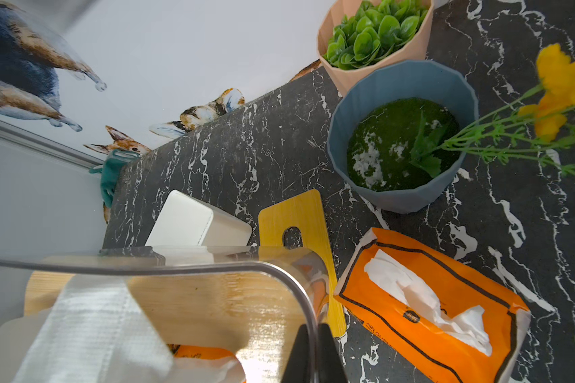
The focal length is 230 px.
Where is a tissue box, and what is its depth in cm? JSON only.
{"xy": [471, 375], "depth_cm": 18.3}
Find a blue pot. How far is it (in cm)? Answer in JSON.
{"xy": [424, 79], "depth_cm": 23.9}
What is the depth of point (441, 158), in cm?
21.5
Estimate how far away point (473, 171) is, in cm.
29.1
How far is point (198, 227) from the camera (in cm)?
34.8
